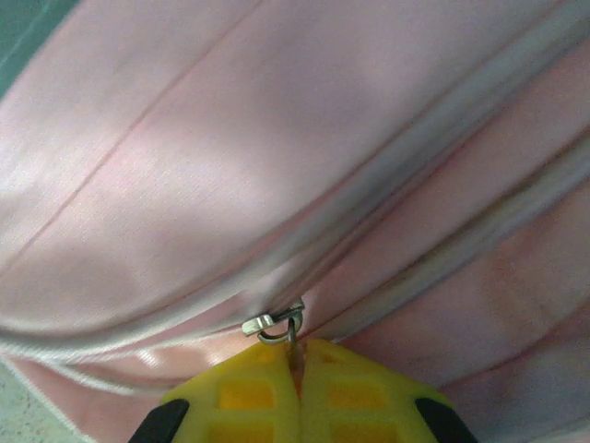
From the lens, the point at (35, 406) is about 20.6 cm away.
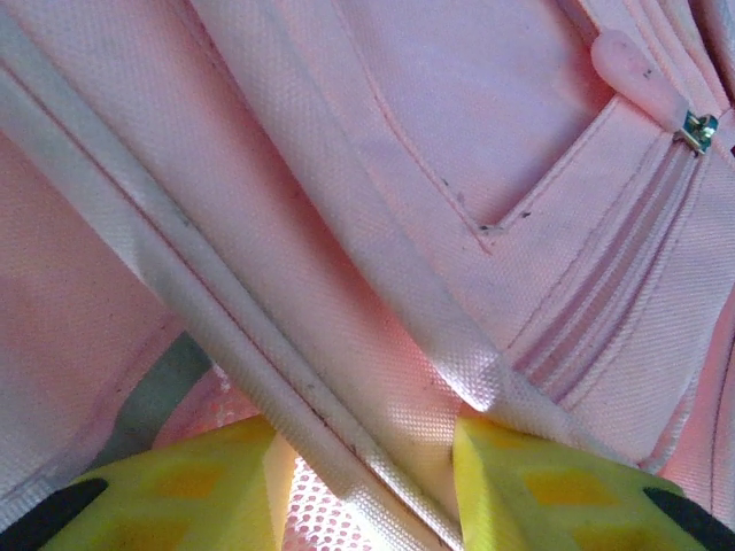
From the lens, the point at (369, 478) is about 8.4 cm away.
